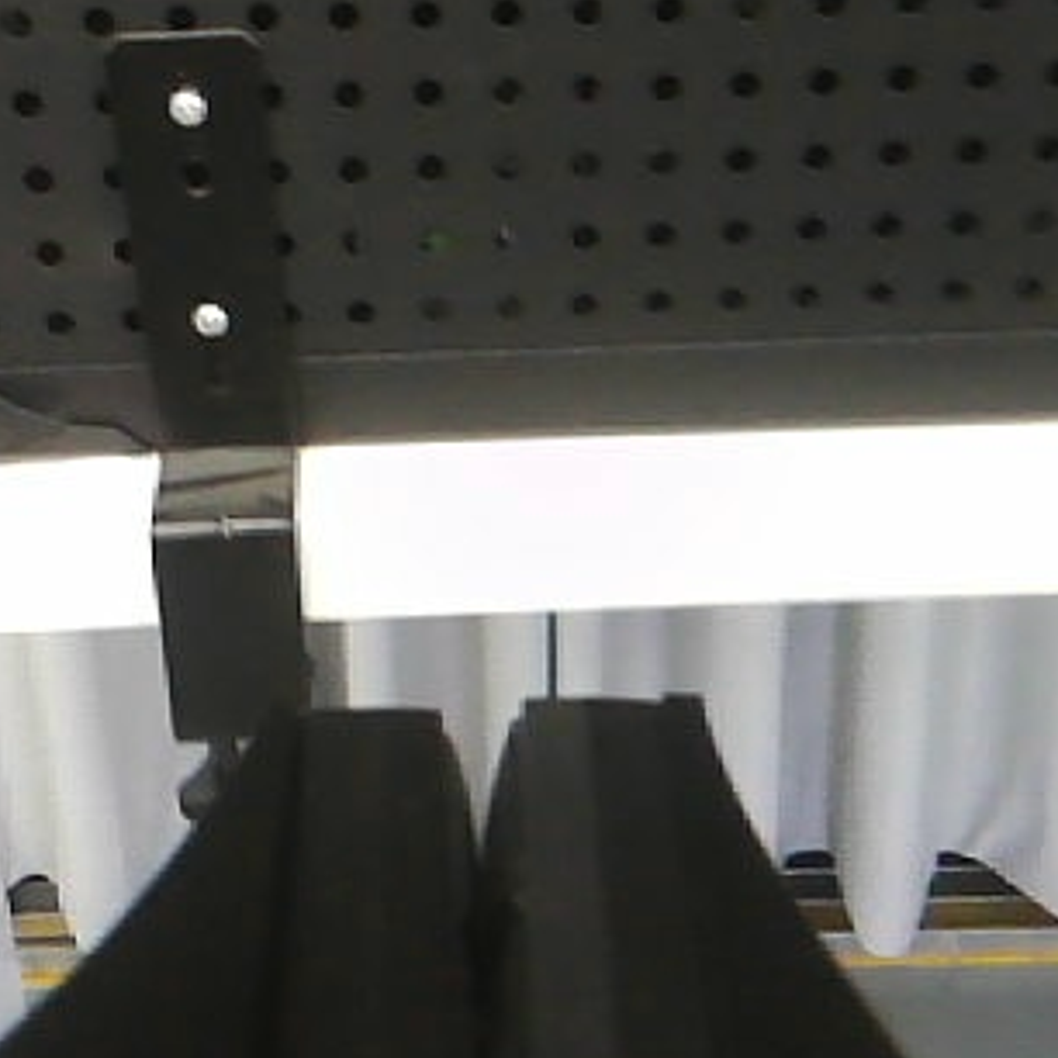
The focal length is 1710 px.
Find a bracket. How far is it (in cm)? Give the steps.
Pixel: (184, 88)
Opposite edges: (159, 425), (297, 412)
Size in pixels = √((297 - 159)² + (425 - 412)²) = 139 px
Real size ≈ 3.0 cm
Distance from the camera = focal length · real size / size in pixels = 1710 · 3.0 / 139 = 36.9 cm
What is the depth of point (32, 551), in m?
0.368
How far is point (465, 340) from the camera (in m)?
0.379
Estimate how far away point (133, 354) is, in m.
0.374
